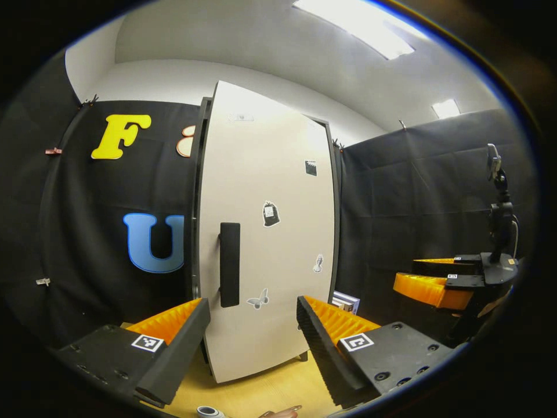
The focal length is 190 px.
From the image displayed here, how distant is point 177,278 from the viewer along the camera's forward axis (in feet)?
2.251

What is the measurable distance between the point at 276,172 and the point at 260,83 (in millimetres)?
1460

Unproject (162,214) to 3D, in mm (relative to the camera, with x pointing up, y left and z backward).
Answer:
(-26, 510, -702)

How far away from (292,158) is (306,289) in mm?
338

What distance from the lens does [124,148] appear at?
0.619 m

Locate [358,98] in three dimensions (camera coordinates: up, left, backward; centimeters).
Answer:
(149.3, -102.8, -173.2)

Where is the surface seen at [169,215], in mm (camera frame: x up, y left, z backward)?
(-30, 482, -719)

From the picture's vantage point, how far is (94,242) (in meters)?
0.494

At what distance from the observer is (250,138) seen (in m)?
0.336

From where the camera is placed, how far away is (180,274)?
69.7 centimetres

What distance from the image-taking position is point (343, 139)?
5.559 ft

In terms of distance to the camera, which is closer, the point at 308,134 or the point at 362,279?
the point at 308,134

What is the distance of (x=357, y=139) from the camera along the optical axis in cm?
185.0

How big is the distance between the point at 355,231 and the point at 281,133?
38.18 inches

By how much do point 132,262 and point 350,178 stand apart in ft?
4.598

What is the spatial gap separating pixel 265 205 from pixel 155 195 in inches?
24.96

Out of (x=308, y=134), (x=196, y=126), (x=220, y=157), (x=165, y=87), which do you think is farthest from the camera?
(x=165, y=87)

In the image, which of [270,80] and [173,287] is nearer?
[173,287]

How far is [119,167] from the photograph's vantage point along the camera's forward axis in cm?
60.2

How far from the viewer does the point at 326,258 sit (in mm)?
438

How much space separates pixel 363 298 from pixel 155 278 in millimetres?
1191

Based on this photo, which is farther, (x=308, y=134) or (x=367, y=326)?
(x=308, y=134)

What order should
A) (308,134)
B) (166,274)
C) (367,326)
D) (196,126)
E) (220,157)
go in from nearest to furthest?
(367,326)
(220,157)
(196,126)
(308,134)
(166,274)
